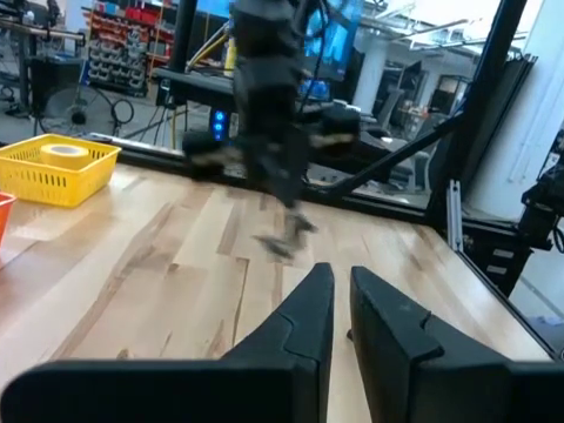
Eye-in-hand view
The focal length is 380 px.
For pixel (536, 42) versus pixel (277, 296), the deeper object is pixel (536, 42).
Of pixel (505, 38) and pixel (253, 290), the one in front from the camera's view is pixel (253, 290).
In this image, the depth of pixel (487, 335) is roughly 17.1 inches.
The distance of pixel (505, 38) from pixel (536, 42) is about 115.1 inches.
